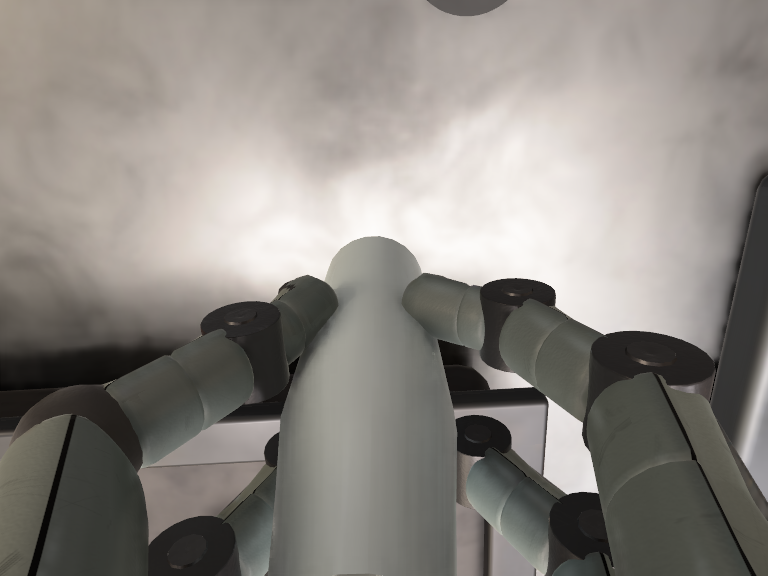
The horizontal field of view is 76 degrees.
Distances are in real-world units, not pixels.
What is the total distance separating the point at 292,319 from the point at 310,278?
0.64 inches

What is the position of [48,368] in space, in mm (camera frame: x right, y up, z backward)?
(-206, -49, -303)

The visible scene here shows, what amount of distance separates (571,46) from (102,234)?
10.35 inches

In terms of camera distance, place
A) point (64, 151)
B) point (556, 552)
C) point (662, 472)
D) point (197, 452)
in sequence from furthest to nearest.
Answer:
point (64, 151)
point (197, 452)
point (556, 552)
point (662, 472)

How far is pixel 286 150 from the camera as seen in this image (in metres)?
0.256

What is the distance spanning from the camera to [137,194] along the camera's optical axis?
26.4 centimetres

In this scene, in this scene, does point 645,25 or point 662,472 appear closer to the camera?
point 662,472

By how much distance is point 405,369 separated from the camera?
9.3 cm

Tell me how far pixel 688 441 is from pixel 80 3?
29.0cm

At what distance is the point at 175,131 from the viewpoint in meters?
0.252

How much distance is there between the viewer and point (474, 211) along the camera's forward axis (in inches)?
10.59

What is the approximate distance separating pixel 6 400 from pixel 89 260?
3.70 inches

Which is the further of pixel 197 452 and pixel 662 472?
pixel 197 452

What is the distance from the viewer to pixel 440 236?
0.274 m

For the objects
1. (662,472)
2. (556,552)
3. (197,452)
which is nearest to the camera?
(662,472)

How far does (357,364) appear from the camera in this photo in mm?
92

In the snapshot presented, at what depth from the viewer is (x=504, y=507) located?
105 millimetres

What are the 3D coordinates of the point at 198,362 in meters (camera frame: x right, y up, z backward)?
(-0.033, -0.013, -0.089)

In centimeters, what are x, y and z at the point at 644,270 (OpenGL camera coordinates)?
(14.9, 1.0, -28.3)

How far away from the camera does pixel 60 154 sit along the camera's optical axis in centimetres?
25.6

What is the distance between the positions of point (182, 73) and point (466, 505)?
23.2cm

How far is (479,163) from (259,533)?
0.690ft

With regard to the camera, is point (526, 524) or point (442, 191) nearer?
point (526, 524)
